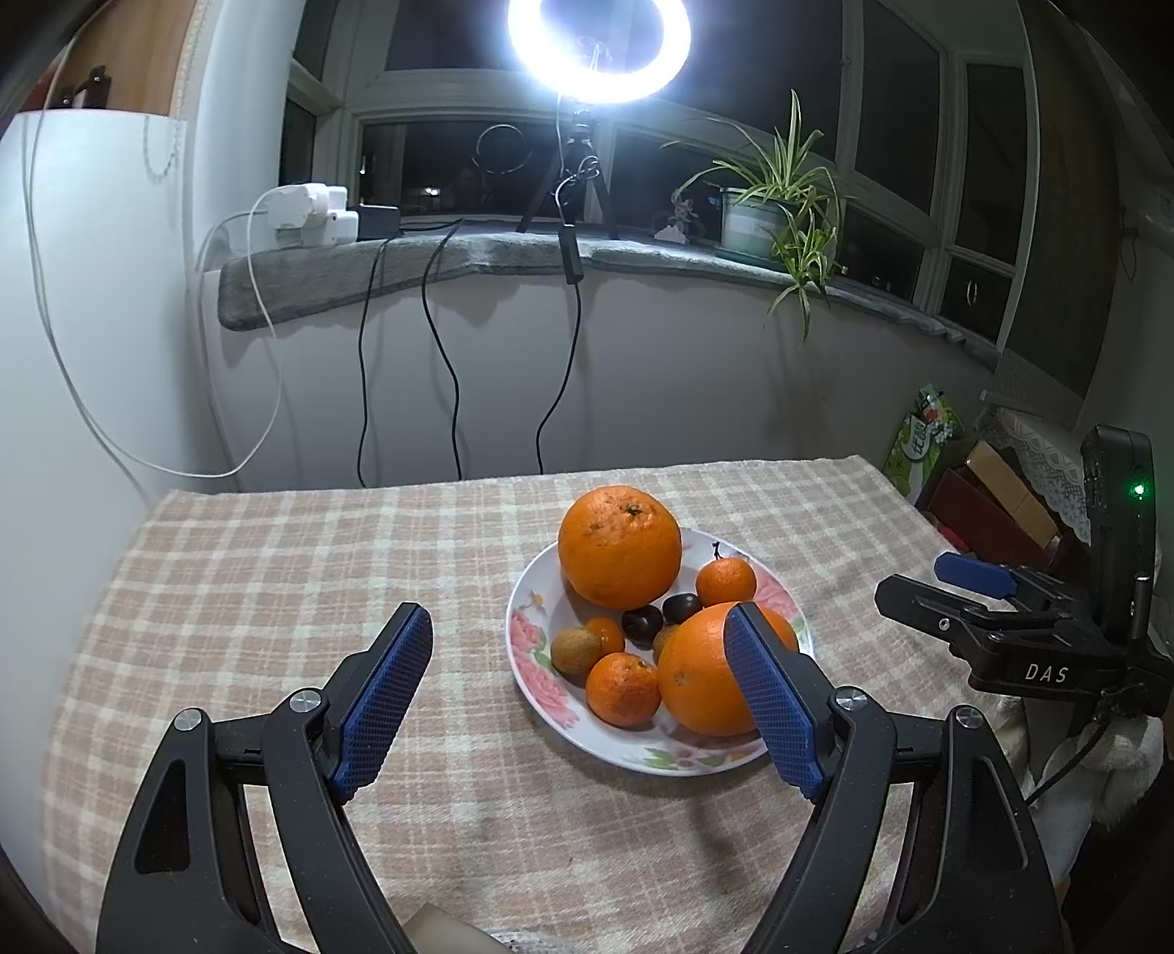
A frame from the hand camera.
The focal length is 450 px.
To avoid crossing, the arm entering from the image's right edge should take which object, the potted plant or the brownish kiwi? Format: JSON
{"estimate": "the potted plant"}
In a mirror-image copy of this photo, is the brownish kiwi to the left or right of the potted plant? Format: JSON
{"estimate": "right"}
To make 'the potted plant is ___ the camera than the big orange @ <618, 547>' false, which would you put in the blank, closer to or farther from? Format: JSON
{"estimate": "closer to"}
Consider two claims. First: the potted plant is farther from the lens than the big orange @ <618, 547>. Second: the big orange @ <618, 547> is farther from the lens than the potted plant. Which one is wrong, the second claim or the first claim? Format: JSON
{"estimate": "the second claim"}
